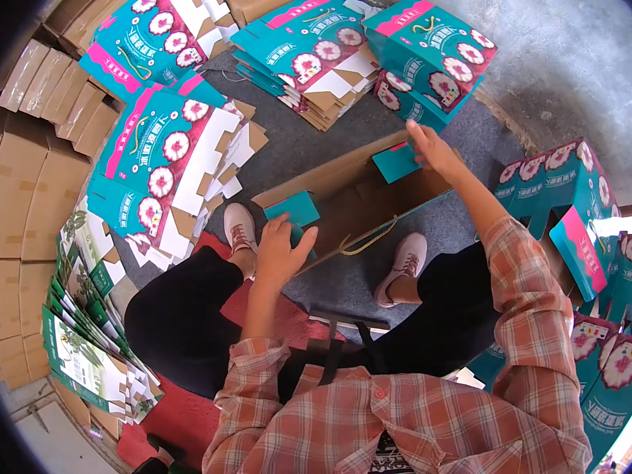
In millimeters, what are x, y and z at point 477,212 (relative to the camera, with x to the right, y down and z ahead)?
(223, -34, 282)

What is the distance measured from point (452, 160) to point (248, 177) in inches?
24.47

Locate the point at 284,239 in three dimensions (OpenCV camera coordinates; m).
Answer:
(-0.051, 0.004, 0.387)

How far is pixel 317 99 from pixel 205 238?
0.568 m

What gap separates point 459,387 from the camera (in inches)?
8.11

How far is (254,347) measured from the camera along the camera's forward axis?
318 millimetres

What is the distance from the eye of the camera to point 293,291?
728mm

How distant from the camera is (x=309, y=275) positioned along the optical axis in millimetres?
736

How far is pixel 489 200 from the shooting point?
0.904 feet

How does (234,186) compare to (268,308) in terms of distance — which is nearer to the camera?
(268,308)

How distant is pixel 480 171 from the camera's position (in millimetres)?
746

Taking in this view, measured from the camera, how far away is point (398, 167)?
459 millimetres

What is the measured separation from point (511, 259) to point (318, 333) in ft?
1.983

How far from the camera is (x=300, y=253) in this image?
1.233 feet

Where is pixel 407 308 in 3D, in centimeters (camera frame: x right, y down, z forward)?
(28.5, 22.7, 70.9)

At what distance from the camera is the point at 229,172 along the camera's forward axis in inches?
27.93

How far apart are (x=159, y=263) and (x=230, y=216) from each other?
0.301 metres

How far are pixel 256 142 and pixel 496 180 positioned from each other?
0.897m

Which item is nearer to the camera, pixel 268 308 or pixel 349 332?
pixel 268 308

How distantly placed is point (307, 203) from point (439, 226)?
48.7 centimetres
